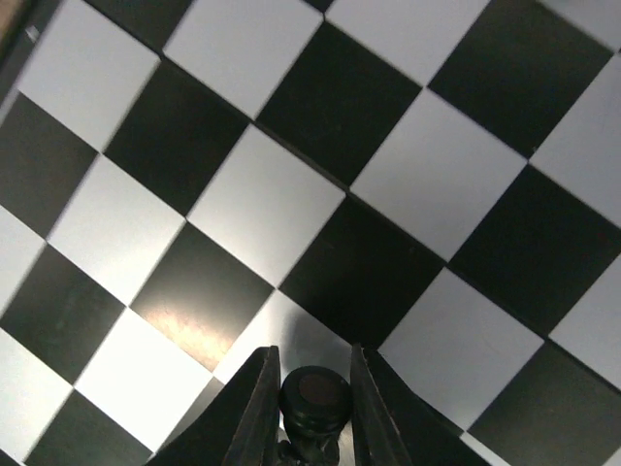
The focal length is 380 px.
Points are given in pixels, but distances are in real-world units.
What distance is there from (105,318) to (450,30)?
123 mm

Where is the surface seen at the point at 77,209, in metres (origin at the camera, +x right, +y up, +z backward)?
(-0.067, 0.007, -0.109)

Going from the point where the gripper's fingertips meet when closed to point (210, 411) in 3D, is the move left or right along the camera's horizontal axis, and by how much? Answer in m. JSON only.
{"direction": "left", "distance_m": 0.018}

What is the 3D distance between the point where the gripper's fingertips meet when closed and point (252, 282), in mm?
28

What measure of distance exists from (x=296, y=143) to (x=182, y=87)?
0.115ft

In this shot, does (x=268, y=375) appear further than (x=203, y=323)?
No

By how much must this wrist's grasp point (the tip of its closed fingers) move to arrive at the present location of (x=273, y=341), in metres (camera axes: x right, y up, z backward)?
(-0.011, 0.004, -0.010)

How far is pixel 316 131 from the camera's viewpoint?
9.9cm

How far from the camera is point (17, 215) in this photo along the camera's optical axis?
0.367 feet

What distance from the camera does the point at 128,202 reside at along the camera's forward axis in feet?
0.35

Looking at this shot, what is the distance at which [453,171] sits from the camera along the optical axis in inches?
3.77

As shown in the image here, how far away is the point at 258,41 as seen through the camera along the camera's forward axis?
0.326ft

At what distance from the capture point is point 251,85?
10.0cm

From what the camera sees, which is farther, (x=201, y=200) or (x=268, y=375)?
(x=201, y=200)

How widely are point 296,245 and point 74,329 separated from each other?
72 mm

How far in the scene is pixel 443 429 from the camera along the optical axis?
0.06 m

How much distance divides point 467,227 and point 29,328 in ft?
0.43

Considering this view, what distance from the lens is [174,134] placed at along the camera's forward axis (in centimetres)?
10.4

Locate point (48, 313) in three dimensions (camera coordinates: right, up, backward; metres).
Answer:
(-0.079, -0.024, -0.113)

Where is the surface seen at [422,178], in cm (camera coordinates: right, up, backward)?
(2.9, 1.4, -9.7)

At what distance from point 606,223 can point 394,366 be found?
2.51 inches

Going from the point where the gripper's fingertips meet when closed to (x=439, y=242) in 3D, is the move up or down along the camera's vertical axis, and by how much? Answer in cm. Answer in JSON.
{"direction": "up", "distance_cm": 3.2}

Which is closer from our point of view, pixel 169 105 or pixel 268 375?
pixel 268 375

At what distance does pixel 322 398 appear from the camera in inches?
3.51

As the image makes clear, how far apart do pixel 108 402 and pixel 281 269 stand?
0.07 meters
